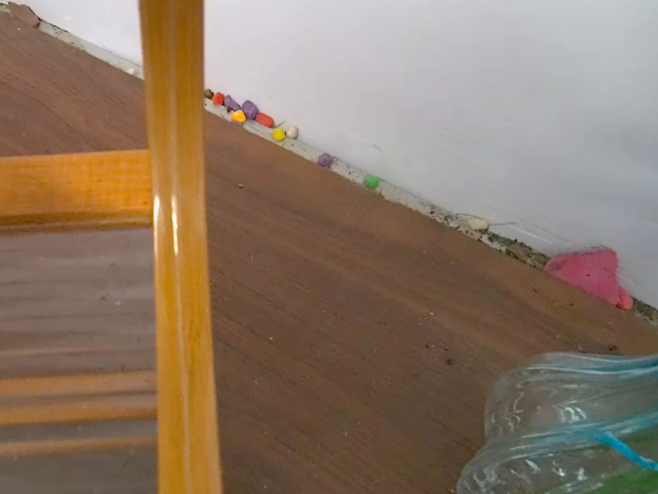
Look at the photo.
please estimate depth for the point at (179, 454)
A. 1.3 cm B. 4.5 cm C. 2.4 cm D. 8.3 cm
D
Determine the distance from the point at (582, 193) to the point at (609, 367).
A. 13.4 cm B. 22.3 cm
A
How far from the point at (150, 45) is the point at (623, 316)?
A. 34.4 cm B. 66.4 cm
A
